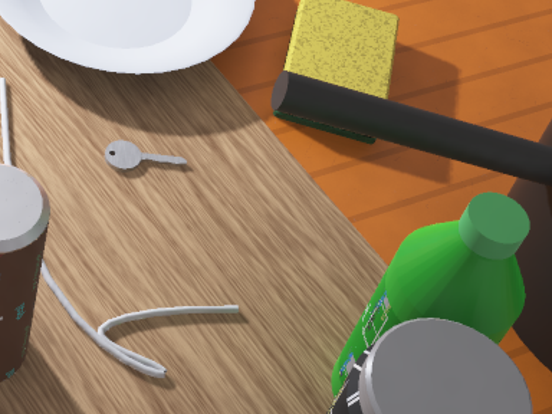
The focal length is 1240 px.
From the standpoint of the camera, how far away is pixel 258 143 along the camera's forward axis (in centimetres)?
81.5

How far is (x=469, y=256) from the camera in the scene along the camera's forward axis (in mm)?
601

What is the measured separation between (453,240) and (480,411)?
8.5 cm

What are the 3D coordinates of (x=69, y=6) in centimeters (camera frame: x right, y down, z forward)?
(-14.2, -13.8, 84.4)

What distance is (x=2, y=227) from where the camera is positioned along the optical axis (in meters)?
0.562

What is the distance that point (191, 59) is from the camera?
2.673 ft

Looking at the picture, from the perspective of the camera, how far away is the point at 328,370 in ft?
2.366

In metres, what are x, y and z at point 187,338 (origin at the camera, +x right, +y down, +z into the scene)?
(-0.051, 0.075, 0.710)

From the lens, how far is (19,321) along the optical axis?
2.031 ft

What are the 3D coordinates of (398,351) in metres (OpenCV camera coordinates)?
(0.056, 0.066, 0.577)

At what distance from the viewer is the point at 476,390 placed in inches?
22.64

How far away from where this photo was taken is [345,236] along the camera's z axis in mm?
784

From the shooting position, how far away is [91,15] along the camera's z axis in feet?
2.769
